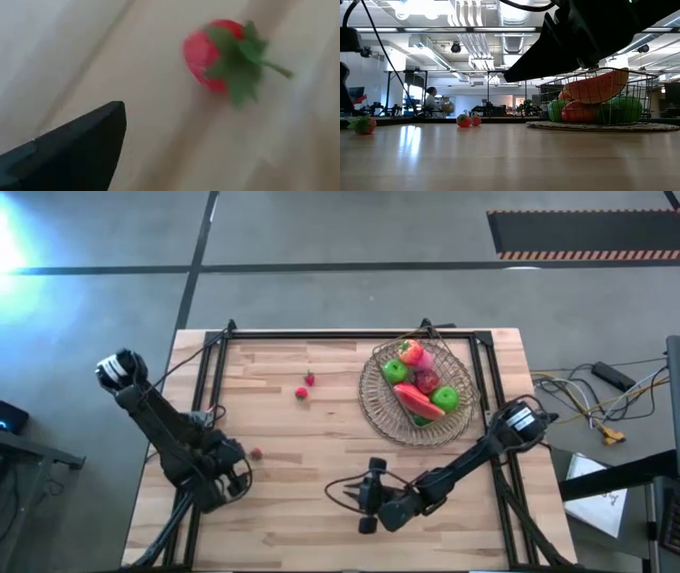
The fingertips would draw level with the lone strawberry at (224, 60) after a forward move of 3.1 centimetres.
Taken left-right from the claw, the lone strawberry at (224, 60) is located 0.5 centimetres to the left.
